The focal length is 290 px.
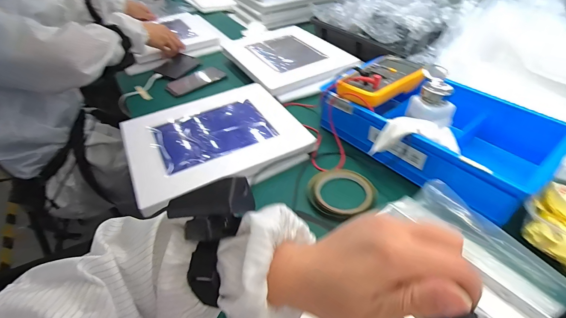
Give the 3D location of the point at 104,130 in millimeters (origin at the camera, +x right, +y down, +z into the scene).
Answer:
(-522, -83, 859)

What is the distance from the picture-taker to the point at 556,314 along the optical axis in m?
0.298

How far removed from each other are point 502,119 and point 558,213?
15.4cm

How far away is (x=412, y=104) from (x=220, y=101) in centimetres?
38.7

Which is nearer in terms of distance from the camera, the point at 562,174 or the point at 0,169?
the point at 562,174

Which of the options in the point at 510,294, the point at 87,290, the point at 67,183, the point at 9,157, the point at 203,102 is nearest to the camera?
the point at 87,290

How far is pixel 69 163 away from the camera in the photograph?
33.11 inches

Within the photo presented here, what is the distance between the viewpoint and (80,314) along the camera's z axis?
205 millimetres

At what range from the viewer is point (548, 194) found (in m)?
0.404

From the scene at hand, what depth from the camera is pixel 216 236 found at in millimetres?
223

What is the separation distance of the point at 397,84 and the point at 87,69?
612 millimetres

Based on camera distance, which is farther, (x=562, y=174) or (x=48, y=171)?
(x=48, y=171)

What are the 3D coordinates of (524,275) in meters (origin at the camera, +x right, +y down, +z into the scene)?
(0.271, 0.131, 0.328)

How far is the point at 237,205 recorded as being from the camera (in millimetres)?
228

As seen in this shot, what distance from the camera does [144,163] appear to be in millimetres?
494

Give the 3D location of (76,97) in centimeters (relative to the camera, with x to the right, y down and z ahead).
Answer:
(-53.8, -16.1, 76.5)

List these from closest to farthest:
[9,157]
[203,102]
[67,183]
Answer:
[203,102] < [9,157] < [67,183]

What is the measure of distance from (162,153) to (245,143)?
150 millimetres

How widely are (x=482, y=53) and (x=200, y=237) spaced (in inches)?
27.69

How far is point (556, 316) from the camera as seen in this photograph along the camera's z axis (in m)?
0.297

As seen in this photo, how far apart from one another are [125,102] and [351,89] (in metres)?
0.551

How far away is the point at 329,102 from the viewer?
1.728 feet

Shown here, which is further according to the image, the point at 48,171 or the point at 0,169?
the point at 48,171
